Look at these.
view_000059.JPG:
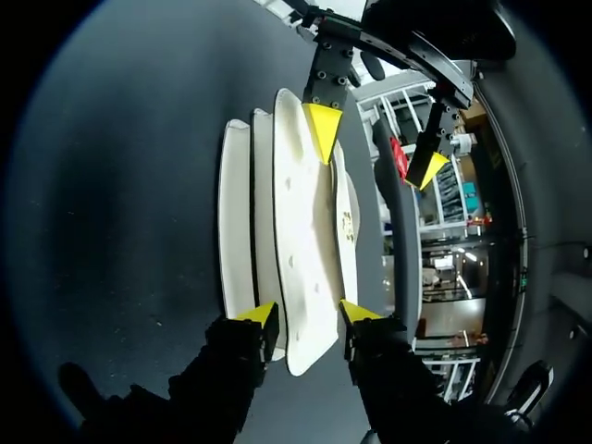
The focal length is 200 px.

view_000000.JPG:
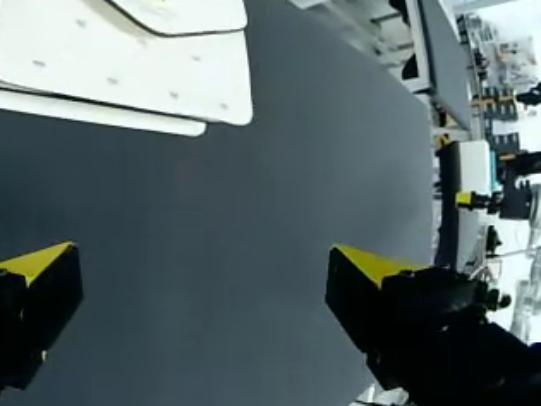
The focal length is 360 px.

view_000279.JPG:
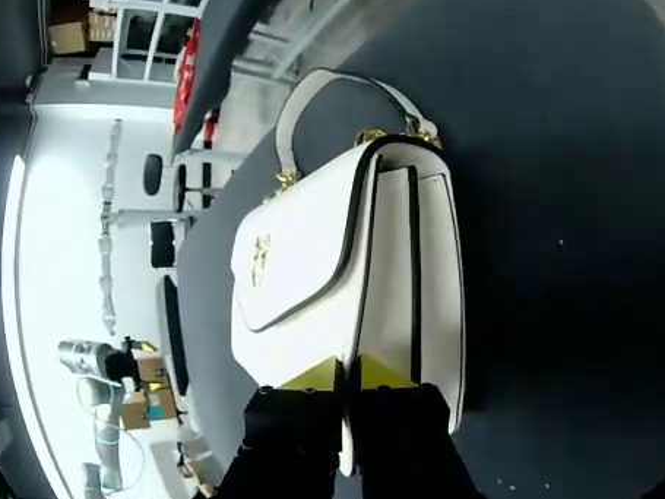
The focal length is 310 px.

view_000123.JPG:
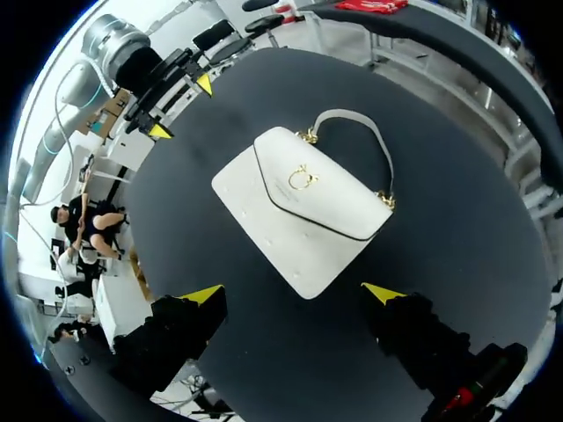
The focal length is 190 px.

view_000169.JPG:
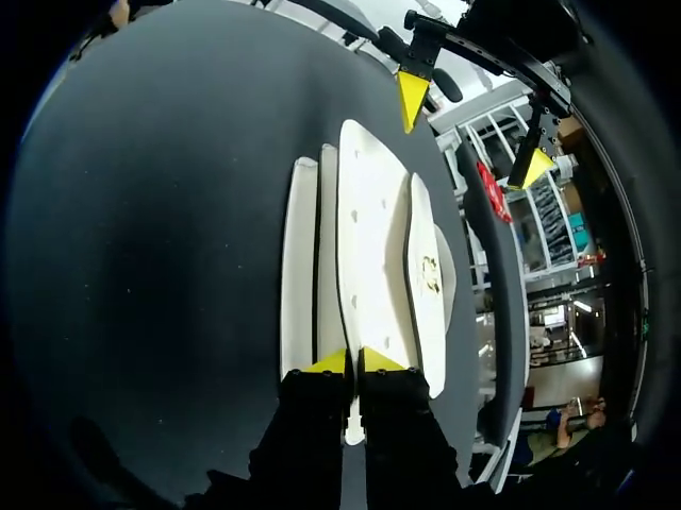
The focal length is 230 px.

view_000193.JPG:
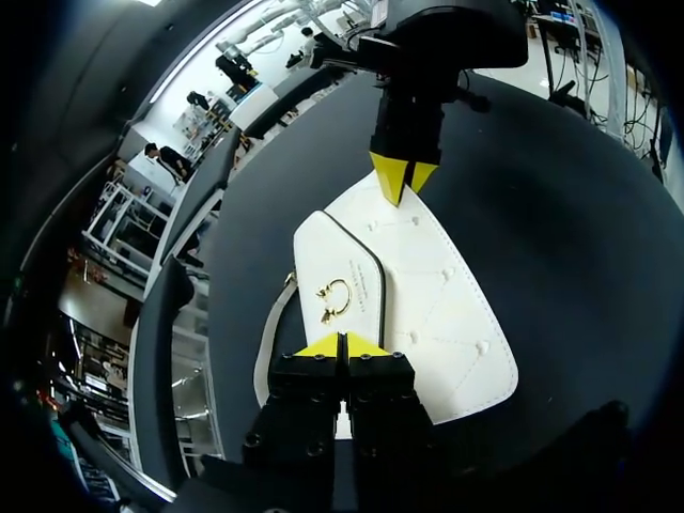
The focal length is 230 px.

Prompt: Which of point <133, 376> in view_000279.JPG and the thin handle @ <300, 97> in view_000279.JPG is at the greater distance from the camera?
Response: point <133, 376> in view_000279.JPG

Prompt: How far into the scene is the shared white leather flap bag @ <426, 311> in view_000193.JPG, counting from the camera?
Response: 122 mm

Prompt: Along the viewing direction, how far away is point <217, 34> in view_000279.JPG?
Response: 720 mm

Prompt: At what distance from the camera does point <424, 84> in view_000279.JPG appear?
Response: 162 mm

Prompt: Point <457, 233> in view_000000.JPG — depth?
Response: 1708 mm

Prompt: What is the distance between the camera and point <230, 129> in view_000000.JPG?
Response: 350 mm

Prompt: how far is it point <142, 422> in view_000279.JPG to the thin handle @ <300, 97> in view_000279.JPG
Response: 3072 mm

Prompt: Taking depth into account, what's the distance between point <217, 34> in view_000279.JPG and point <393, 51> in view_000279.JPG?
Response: 839 mm

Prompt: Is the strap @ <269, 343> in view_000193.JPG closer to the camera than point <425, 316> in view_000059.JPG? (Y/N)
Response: Y

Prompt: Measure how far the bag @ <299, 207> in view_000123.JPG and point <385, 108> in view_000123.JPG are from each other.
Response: 245 mm

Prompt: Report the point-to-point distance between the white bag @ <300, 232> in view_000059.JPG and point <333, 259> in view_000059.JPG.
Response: 45 mm

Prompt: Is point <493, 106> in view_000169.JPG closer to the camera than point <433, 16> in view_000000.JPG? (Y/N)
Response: N

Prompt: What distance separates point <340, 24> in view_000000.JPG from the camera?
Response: 2258 mm

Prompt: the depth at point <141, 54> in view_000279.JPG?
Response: 2723 mm

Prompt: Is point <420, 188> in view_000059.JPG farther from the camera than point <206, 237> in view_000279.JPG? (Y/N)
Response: N

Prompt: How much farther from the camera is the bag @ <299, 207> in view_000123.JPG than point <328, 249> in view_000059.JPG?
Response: 40 mm

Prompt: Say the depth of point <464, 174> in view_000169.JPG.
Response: 921 mm

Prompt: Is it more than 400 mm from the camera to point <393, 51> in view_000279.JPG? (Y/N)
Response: N

